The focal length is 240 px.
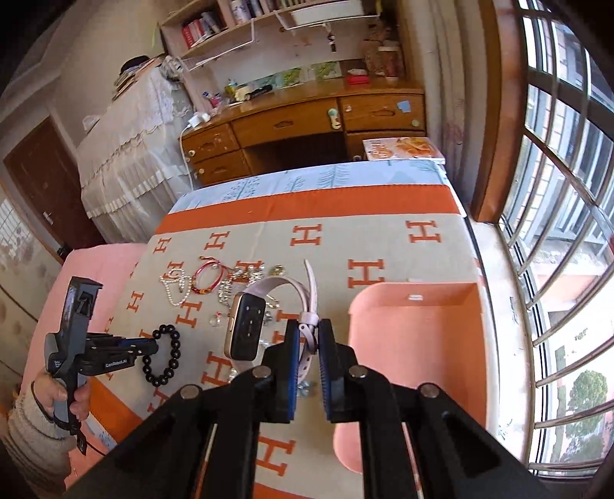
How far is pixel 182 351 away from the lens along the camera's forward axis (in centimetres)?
28.4

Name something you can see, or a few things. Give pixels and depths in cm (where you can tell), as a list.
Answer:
- barred window (556,230)
- open orange box (418,360): 20.7 cm
- smartwatch (246,326): 13.7 cm
- wooden desk (298,130): 88.2 cm

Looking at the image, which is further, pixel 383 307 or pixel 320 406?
pixel 383 307

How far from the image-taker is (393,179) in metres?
0.40

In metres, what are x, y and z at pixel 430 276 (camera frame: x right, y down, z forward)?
(0.152, 0.014, 0.262)

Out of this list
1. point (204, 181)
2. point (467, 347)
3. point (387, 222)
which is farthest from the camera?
point (204, 181)

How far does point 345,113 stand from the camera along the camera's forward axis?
0.78 meters

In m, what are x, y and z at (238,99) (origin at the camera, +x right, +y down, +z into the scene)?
(-0.404, -0.960, 1.080)

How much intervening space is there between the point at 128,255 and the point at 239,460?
3.354ft

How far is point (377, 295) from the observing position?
232 millimetres

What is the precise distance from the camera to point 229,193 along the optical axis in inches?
20.24

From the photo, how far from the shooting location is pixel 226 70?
1044 millimetres

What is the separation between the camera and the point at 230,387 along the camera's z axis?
70mm

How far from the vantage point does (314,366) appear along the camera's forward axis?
0.771 ft

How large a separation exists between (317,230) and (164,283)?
29.9cm

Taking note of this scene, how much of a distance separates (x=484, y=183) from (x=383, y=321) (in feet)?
2.33

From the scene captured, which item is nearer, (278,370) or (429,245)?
(278,370)

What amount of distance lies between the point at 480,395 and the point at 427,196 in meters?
0.31
